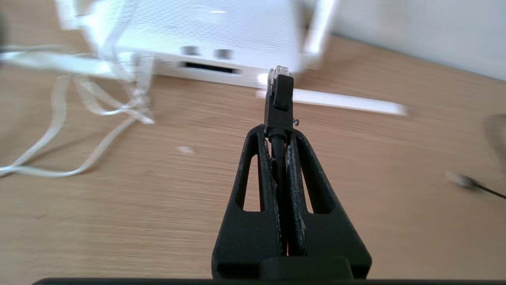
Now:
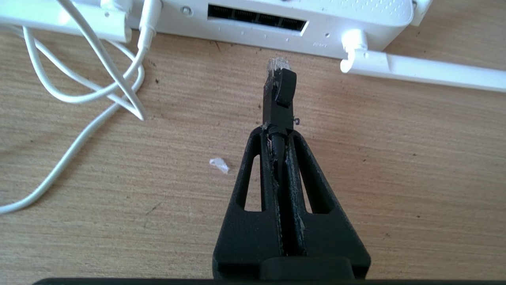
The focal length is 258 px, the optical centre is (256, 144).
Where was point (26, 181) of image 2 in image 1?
[79, 157]
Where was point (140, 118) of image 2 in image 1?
[142, 124]
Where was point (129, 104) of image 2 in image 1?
[136, 116]
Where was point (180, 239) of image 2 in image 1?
[163, 188]
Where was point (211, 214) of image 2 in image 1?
[181, 176]
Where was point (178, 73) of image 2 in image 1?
[164, 98]
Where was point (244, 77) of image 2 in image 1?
[203, 100]
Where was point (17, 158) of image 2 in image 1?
[74, 145]
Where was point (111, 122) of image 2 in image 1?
[125, 126]
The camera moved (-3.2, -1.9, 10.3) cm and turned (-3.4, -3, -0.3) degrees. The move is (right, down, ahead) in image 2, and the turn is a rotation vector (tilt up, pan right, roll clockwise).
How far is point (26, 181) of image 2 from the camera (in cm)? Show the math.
Same point in image 1: (79, 157)
Lens distortion: too large to triangulate
Depth ≈ 11.2 cm
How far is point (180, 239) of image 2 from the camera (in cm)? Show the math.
Same point in image 1: (163, 188)
Lens distortion: small
Without the rotation = (163, 188) rotated by (3.4, 3, 0.3) degrees = (179, 171)
Parallax in y = 171 - 239 = -68 px
Pixels from centre = 171 - 144 = 27 px
Depth = (focal length * move down - pixels from centre * move ahead) / parallax = (258 * (-1.9) - 27 * 10.3) / (-68) = (-490.2 - 278.1) / (-68) = -768.3 / (-68) = 11.3 cm
